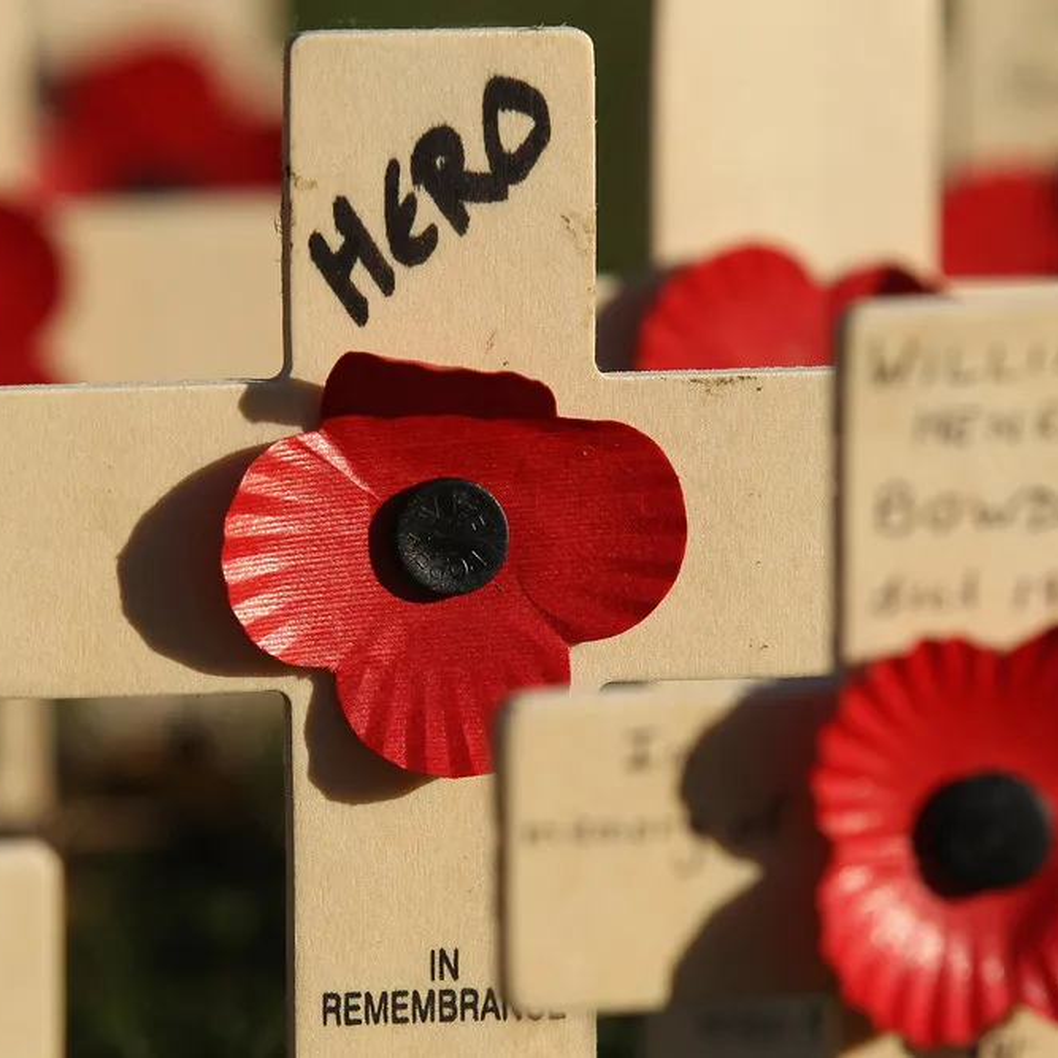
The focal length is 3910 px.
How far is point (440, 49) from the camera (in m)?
0.28
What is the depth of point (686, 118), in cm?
34.6
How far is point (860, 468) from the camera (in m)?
0.25
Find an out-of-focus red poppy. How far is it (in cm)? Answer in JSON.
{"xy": [1012, 835], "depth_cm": 25.2}
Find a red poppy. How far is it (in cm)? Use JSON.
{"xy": [446, 549], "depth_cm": 28.3}
